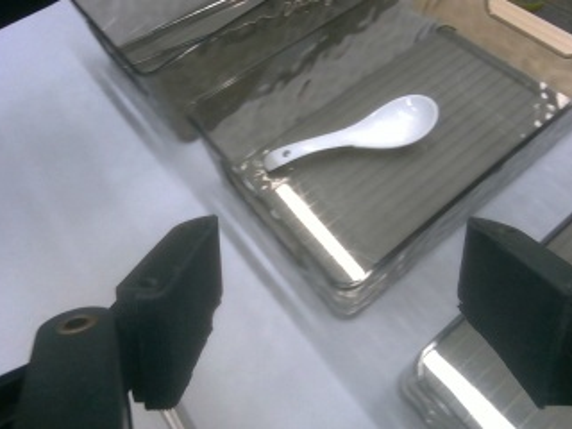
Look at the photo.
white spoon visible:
yes
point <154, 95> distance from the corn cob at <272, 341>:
no corn cob in view
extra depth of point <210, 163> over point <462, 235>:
2.2 in
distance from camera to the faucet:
faucet not found
